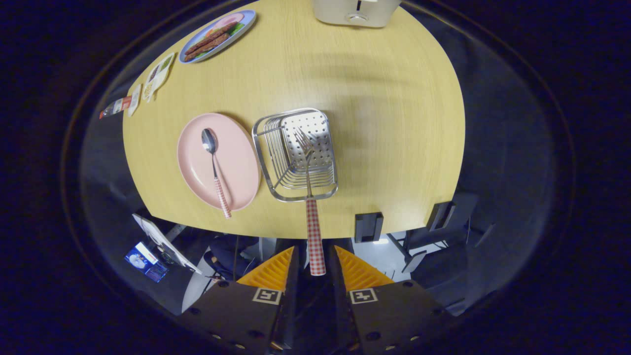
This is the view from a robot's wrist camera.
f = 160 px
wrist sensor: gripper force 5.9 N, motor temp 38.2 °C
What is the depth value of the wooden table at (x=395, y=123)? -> 21.3 centimetres
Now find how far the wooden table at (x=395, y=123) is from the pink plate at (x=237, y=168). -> 28.2 centimetres
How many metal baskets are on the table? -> Just one.
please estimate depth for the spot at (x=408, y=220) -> 29.4 centimetres
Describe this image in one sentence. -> A fisheye wrist-camera view of a light wood table with a pink plate holding a spoon, a metal wire basket with a fork in it, and a gripper at the bottom edge.
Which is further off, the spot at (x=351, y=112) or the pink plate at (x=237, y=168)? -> the pink plate at (x=237, y=168)
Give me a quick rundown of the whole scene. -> A pale wooden table fills most of the view, with a spoon on a pink plate and a fork with a red checked handle resting in a metal basket. Farther back are a blue-rimmed oval plate of food and part of a light-colored appliance or box. The gripper's orange-yellow fingers show at the bottom, with dark floor and some office-like clutter around the table.
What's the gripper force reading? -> The gripper force reads 5.9 N.
